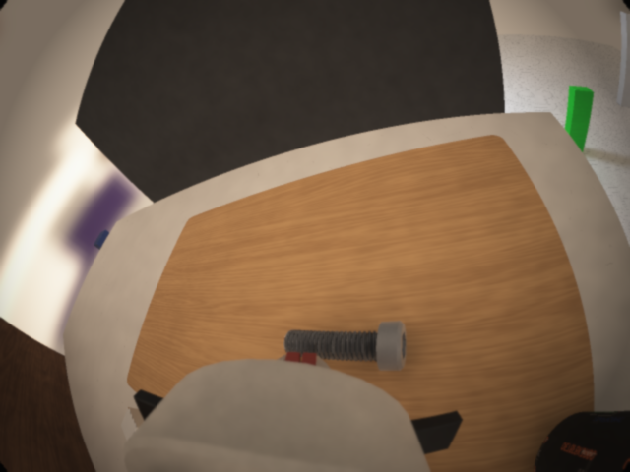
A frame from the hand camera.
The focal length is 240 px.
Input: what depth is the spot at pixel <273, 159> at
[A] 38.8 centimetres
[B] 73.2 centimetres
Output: A
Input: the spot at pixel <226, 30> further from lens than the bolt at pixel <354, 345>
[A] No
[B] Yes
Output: B
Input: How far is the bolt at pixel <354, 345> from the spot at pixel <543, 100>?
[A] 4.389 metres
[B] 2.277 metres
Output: B
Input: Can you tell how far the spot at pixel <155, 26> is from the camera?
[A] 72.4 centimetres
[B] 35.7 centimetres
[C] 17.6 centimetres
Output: B
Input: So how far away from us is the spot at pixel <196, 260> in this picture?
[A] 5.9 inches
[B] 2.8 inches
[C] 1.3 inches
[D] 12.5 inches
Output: D
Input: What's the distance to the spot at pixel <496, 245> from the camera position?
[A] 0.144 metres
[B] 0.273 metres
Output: A
